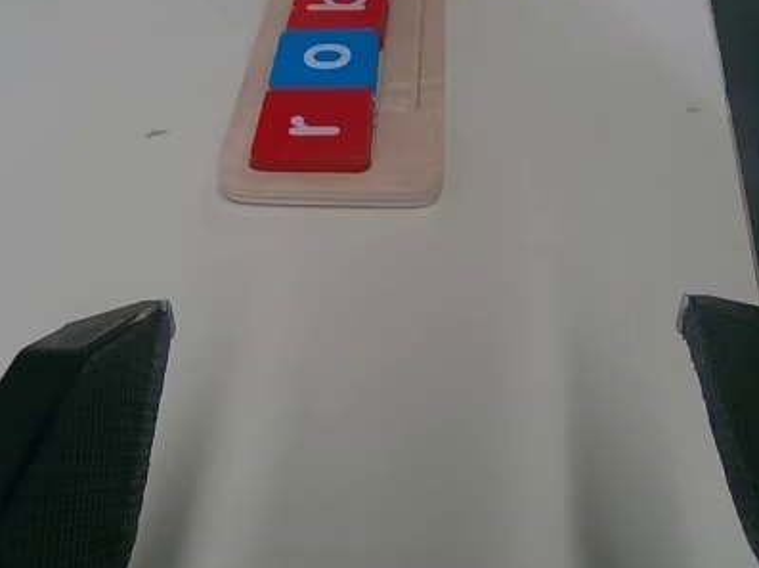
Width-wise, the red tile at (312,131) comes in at 30mm.
